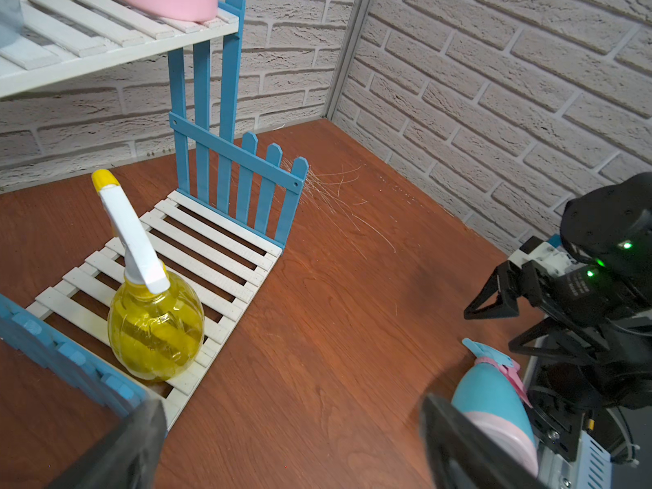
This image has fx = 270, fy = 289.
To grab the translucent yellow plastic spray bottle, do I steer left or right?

left

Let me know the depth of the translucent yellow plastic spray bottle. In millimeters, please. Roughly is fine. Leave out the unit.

233

